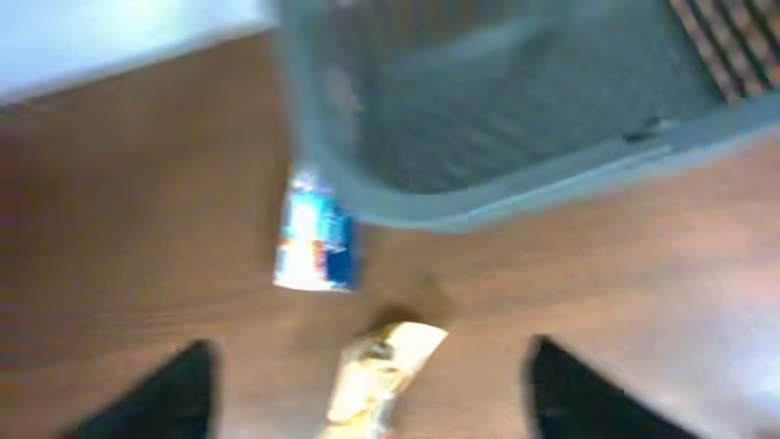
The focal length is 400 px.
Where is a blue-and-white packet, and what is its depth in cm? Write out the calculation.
Position in the image: (316, 238)
Edges: (282, 227), (355, 236)
Size in the image = sqrt((355 - 282)^2 + (236 - 227)^2) = 74 px
True size ≈ 8.1 cm
Depth = focal length * true size / size in the image = 400 * 8.1 / 74 = 43.8 cm
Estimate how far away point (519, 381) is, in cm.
42.0
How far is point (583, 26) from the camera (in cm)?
47.4
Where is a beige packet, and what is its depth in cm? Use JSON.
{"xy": [380, 373], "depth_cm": 39.0}
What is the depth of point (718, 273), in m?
0.417
